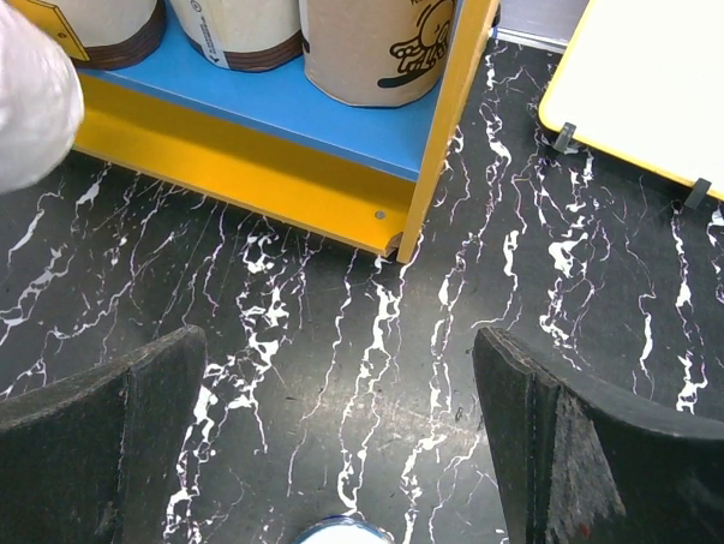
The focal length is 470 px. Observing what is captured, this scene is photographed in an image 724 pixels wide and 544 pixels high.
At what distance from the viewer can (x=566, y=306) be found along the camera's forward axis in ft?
1.479

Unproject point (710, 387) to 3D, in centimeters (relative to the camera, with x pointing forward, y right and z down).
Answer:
(42.4, 31.9, 10.6)

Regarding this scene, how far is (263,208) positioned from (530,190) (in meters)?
0.280

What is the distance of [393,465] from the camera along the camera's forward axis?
1.263 feet

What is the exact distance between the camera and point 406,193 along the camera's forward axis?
1.572ft

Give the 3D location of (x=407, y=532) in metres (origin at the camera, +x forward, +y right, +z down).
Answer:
(0.365, 0.036, 0.205)

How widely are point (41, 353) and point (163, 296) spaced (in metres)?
0.112

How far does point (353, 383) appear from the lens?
0.411m

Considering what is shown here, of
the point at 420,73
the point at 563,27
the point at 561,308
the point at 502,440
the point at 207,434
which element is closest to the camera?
the point at 502,440

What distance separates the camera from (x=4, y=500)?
6.2cm

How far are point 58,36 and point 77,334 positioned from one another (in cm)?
24.1

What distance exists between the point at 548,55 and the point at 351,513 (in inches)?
22.29

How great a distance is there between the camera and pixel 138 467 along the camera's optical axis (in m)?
0.100

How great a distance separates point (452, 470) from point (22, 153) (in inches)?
14.58

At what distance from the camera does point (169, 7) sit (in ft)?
1.251

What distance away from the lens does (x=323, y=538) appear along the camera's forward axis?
0.879 feet

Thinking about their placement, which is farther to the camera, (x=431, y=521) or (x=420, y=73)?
(x=431, y=521)

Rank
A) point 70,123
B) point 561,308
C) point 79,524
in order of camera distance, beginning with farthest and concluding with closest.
point 561,308
point 70,123
point 79,524

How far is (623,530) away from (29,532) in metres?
0.088

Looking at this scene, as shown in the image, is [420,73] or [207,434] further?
[207,434]

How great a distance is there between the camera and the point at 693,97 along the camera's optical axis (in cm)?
47.7

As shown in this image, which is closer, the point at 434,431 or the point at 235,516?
the point at 235,516

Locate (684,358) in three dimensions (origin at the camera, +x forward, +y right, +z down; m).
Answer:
(0.434, 0.303, 0.081)
